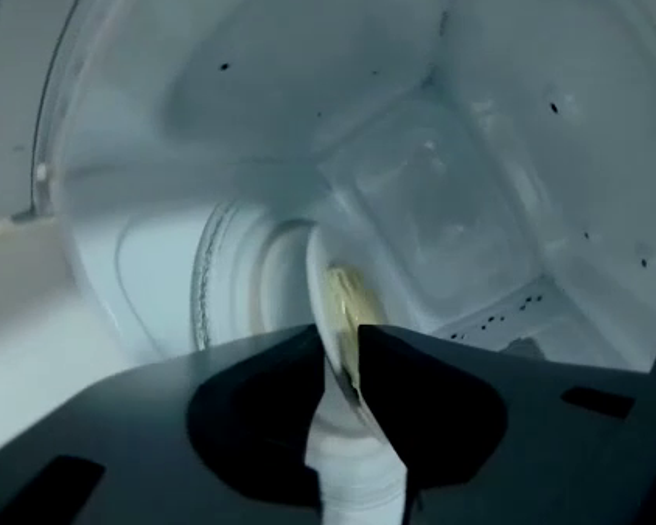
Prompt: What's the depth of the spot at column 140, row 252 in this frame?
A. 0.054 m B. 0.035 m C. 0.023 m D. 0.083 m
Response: D. 0.083 m

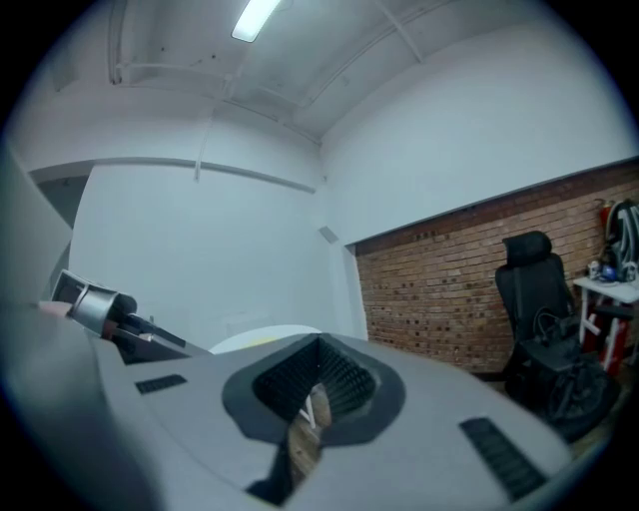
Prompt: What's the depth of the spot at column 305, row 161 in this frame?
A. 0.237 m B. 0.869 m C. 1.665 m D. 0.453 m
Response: C. 1.665 m

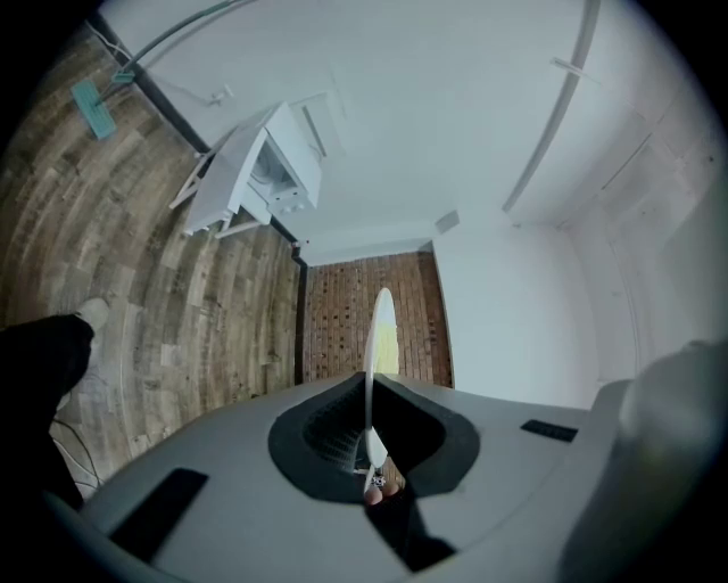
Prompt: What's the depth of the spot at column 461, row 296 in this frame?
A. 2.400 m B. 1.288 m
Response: B. 1.288 m

